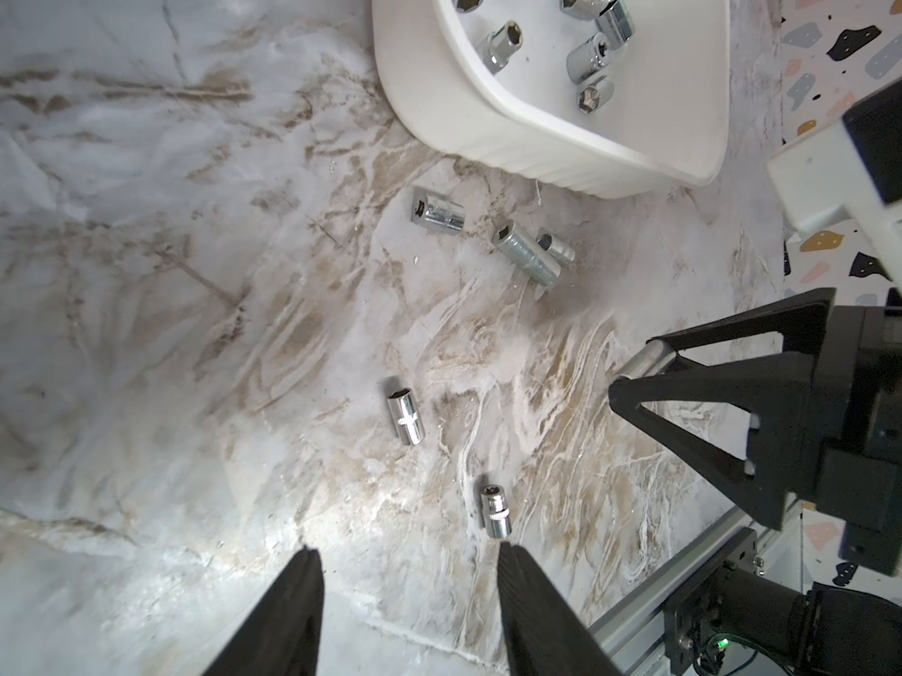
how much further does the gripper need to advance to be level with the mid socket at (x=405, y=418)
In the gripper's forward direction, the gap from the tips to the mid socket at (x=405, y=418) measures 9.1 cm.
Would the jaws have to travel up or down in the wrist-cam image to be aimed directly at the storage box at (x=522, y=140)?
In the camera picture, the jaws need to travel toward the storage box by going up.
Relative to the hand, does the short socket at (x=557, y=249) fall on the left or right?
Relative to the gripper, the short socket at (x=557, y=249) is on the right.
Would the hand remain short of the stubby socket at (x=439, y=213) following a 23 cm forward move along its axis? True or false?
False
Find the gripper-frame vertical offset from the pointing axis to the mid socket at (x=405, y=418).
The up/down offset of the mid socket at (x=405, y=418) from the tool axis, in the gripper's frame, is 2.5 cm down.
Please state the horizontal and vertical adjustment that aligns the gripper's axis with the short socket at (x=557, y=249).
To line the gripper up with the short socket at (x=557, y=249) in its own frame, it should move 9.3 cm to the right and 3.3 cm up.
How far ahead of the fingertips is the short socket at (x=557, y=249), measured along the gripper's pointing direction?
The forward distance from the fingertips along the approach axis to the short socket at (x=557, y=249) is 18.2 cm.
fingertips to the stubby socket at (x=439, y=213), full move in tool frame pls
The hand-frame displacement from the fingertips to the stubby socket at (x=439, y=213) is 1.4 cm to the right, 5.9 cm up and 14.2 cm forward.
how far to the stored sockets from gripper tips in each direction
Getting the fingertips onto the stored sockets requires moving 11.4 cm to the right, 13.5 cm up and 23.9 cm forward.
